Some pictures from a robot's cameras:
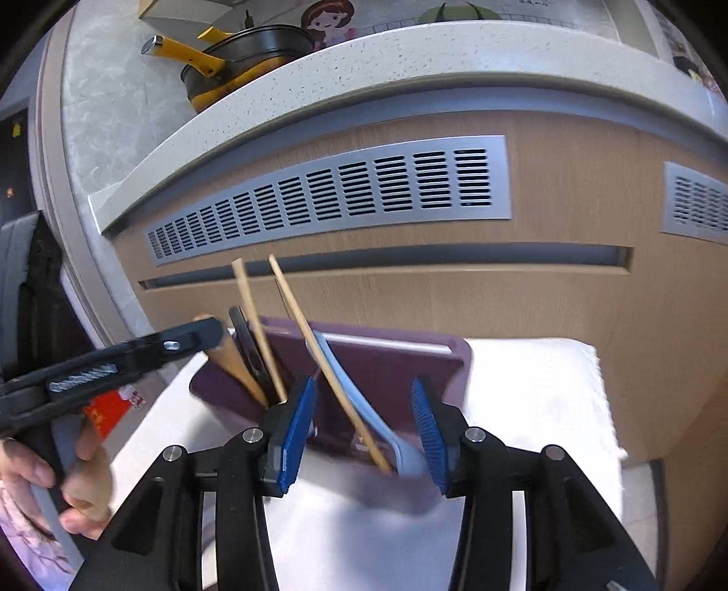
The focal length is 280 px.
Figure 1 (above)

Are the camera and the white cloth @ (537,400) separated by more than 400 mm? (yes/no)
no
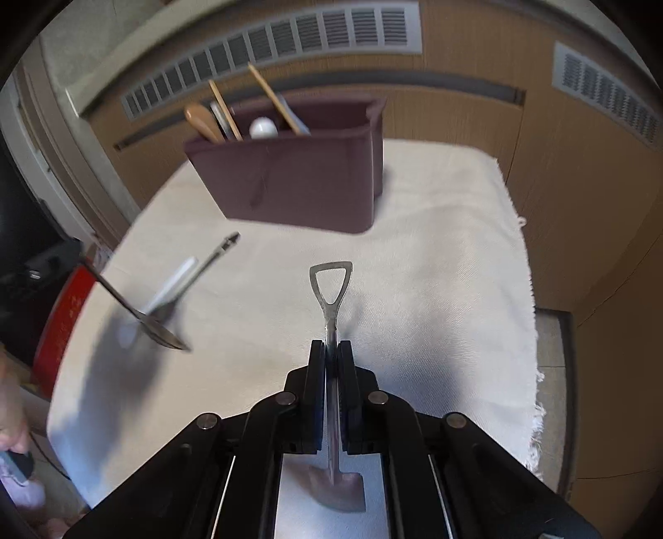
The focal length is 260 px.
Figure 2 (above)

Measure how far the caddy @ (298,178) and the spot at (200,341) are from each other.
around 157 mm
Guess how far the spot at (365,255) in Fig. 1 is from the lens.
around 303 mm
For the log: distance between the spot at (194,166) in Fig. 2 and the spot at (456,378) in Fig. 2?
around 287 mm
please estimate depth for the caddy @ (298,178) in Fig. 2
around 191 mm
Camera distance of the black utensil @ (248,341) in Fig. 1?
around 213 mm
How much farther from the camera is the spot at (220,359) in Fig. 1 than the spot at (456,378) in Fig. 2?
57 mm
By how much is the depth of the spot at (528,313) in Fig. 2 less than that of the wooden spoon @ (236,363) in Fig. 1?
48 mm
